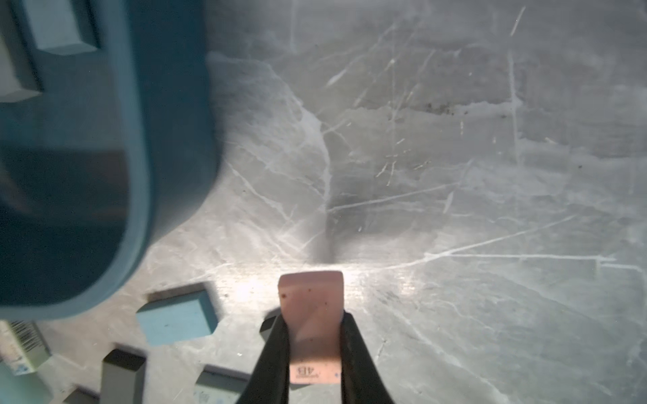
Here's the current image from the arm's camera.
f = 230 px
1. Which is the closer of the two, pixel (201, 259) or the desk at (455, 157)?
The desk at (455, 157).
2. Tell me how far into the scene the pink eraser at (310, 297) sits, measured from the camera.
3in.
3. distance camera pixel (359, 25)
4in.
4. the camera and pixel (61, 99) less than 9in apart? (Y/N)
Y.
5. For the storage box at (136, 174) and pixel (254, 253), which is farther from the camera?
Pixel (254, 253).
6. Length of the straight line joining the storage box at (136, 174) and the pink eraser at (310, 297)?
3in.
